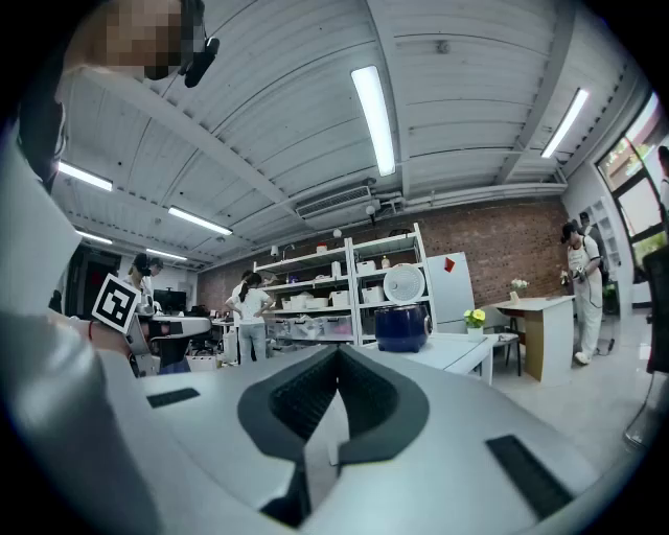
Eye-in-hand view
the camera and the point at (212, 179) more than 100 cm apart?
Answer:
Yes
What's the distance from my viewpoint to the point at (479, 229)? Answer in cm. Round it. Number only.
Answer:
215
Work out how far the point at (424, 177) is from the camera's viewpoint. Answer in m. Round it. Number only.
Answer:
2.20
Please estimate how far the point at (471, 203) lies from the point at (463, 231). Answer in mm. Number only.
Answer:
628
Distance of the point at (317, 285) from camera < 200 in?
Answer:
Yes
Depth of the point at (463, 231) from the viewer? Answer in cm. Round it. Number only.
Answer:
226
